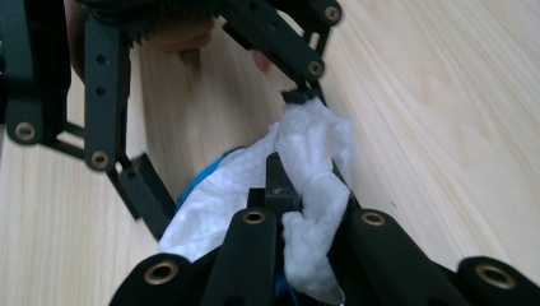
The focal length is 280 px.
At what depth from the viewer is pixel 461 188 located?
13.9 cm

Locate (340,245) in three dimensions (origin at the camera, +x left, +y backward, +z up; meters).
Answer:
(-0.018, -0.071, -0.024)

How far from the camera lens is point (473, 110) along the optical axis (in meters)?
0.159

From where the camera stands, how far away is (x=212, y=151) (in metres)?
0.149

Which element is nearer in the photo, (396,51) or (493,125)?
(493,125)

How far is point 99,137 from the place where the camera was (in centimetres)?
9.4

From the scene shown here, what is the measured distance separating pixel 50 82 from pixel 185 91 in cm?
8.0

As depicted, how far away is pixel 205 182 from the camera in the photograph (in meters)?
0.087

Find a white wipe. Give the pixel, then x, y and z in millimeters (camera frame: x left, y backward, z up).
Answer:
(306, 167), at (-10, -79, -4)

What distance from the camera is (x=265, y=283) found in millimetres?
49

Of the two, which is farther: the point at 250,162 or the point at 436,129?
the point at 436,129

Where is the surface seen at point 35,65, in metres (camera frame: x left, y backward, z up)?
(0.071, -0.084, 0.027)

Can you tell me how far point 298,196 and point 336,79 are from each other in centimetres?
11.3

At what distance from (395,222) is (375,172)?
0.266 feet

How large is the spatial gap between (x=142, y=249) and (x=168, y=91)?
0.297 ft

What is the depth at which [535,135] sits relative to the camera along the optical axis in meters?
0.151

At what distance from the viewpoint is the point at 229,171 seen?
0.090 m
